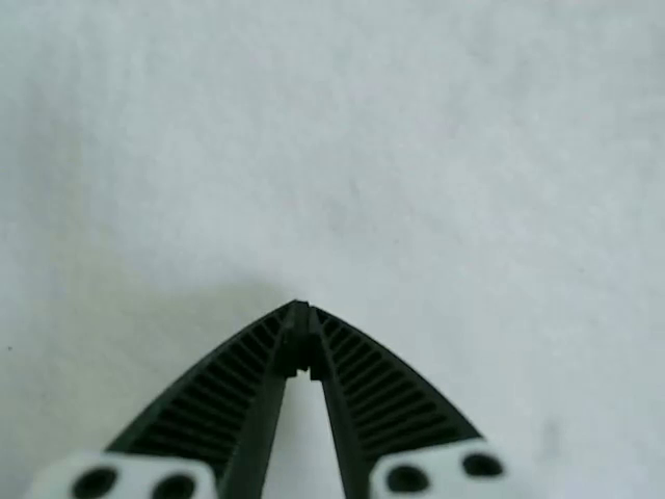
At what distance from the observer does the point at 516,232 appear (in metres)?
0.14

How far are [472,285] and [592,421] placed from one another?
49 mm

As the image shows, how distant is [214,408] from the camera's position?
92mm

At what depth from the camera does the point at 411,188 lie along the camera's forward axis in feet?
0.47

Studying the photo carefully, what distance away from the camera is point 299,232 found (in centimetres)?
14.3

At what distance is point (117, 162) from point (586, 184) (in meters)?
0.14

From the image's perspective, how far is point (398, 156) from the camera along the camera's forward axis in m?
0.14

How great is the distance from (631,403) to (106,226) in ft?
0.53

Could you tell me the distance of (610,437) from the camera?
12.8 cm

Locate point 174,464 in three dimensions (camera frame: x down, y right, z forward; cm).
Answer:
(3.5, -2.6, 7.6)

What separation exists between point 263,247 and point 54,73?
0.09 m

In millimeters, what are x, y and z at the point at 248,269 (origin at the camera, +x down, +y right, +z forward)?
(6, -26, 143)

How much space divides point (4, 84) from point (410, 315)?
0.15 m

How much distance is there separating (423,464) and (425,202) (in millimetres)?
82

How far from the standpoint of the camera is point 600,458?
0.13 metres

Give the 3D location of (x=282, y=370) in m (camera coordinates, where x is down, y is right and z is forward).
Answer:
(0.030, -0.013, 0.117)

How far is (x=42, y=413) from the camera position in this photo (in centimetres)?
14.2

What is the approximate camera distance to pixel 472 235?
0.14m
